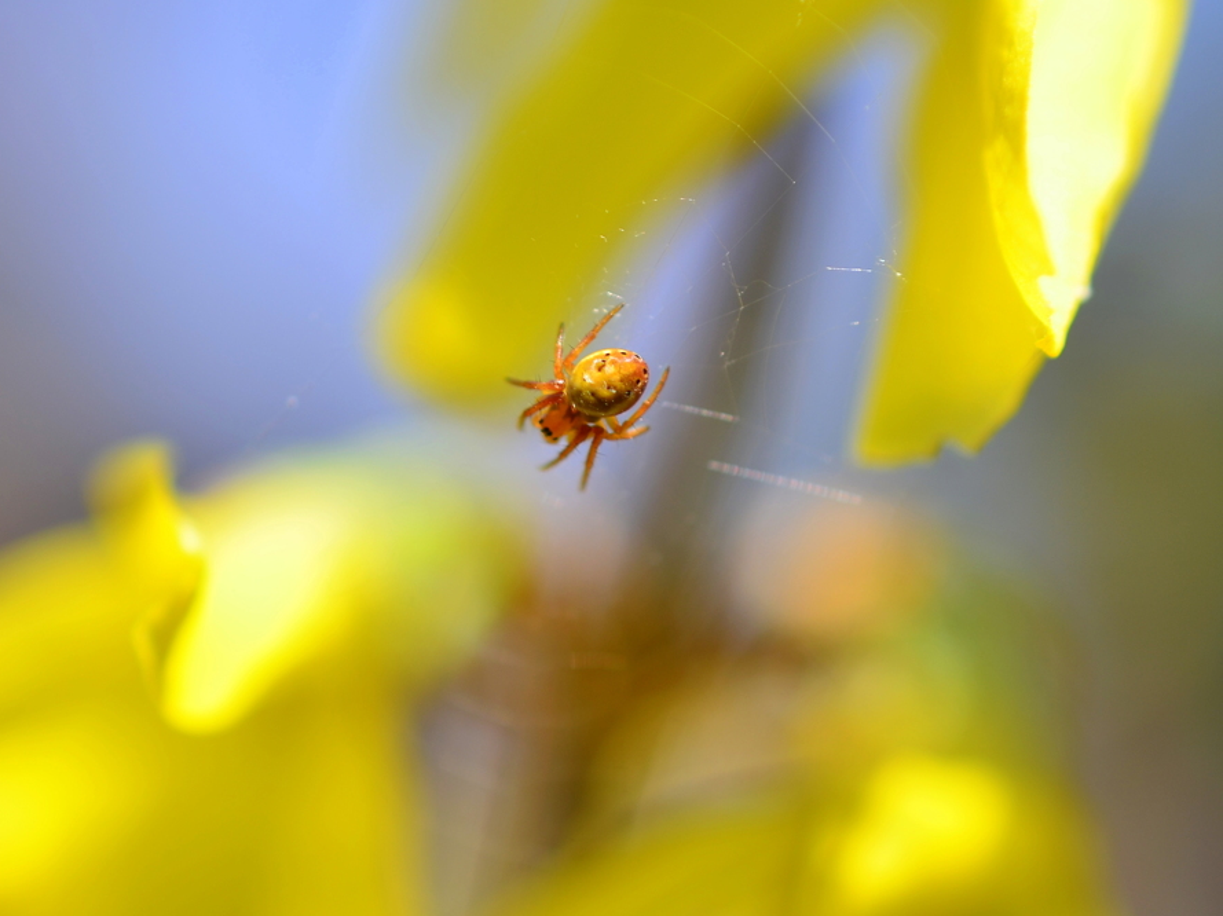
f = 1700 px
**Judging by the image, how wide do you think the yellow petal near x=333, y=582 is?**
8 mm

